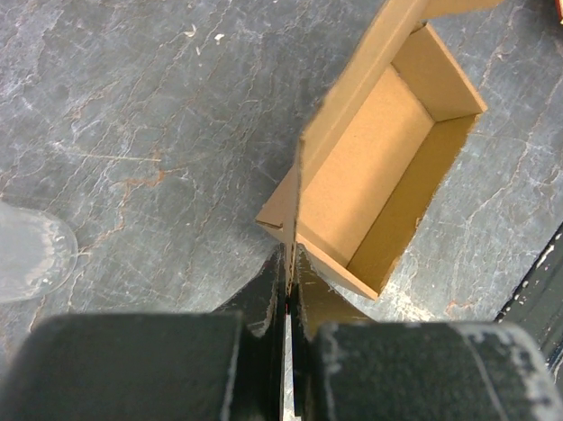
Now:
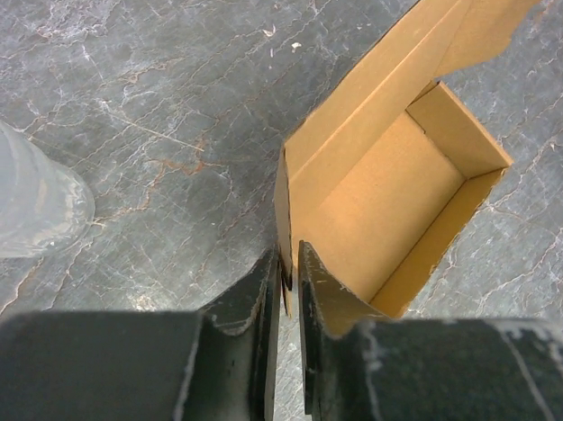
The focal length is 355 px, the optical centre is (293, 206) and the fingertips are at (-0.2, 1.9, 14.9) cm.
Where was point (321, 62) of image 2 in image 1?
[247, 45]
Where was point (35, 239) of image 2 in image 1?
[27, 280]
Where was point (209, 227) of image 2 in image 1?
[185, 228]
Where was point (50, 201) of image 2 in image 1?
[20, 242]
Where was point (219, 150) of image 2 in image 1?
[174, 156]
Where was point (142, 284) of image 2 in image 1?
[139, 296]
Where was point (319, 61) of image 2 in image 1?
[245, 45]
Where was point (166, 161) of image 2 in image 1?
[129, 180]
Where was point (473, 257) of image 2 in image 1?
[447, 185]
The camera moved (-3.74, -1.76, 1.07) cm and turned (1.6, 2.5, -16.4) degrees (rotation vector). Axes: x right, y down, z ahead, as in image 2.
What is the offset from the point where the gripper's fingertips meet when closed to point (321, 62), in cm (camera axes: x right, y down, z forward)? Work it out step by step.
In image 1: (247, 45)
Lens distortion: small
Corrected for the turn = (247, 45) rotated by (-1.6, -2.5, 16.4) degrees = (278, 48)
Disparity in x = 278 - 321 = -43 px
Pixels from centre = 278 - 293 = -15 px
Depth = (focal length * move right - pixels from centre * move ahead) / disparity = (355 * (-3.74) - (-15) * 1.07) / (-43) = (-1327.7 - (-16.05)) / (-43) = -1311.65 / (-43) = 30.5 cm
Right of the camera = (x - centre x) * depth / focal length = (321 - 293) * 30.5 / 355 = 2.4 cm
Down from the camera = (y - centre y) * depth / focal length = (62 - 206) * 30.5 / 355 = -12.4 cm
From the fingertips = (right, down, depth) - fingertips = (2.4, -12.4, 30.5) - (-0.2, 1.9, 14.9) = (2.6, -14.3, 15.6) cm
If I closed now, would that point be between the fingertips? no
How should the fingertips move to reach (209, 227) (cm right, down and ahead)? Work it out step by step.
In image 1: (185, 228)
Lens distortion: small
Corrected for the turn = (185, 228) rotated by (-1.6, -2.5, 16.4) degrees = (165, 204)
Disparity in x = 165 - 209 = -44 px
Pixels from centre = 165 - 293 = -128 px
Depth = (focal length * move right - pixels from centre * move ahead) / disparity = (355 * (-3.74) - (-128) * 1.07) / (-44) = (-1327.7 - (-136.96)) / (-44) = -1190.74 / (-44) = 27.1 cm
Right of the camera = (x - centre x) * depth / focal length = (209 - 293) * 27.1 / 355 = -6.4 cm
Down from the camera = (y - centre y) * depth / focal length = (227 - 206) * 27.1 / 355 = 1.6 cm
From the fingertips = (right, down, depth) - fingertips = (-6.4, 1.6, 27.1) - (-0.2, 1.9, 14.9) = (-6.2, -0.3, 12.2) cm
If I closed now, would that point be between the fingertips? no
